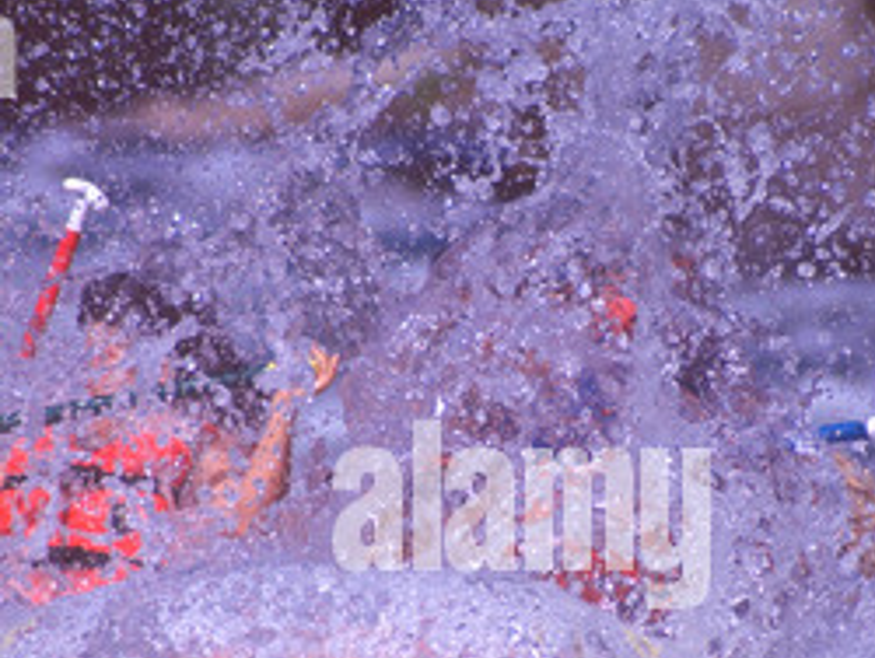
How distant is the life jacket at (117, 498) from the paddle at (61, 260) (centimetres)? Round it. The segment joining the paddle at (61, 260) and the life jacket at (117, 498) has a length of 118 centimetres.
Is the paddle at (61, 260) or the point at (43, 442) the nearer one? When the paddle at (61, 260) and the point at (43, 442) are compared by distance to the camera, the closer is the point at (43, 442).
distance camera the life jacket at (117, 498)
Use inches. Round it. The depth of the life jacket at (117, 498) is 118 inches.
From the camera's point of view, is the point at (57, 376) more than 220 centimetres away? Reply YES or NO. YES
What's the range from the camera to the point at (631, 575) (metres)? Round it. The depth of the point at (631, 575) is 2.64 metres.
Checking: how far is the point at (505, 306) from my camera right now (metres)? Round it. The distance from the camera to the point at (505, 306) is 2.96 metres.
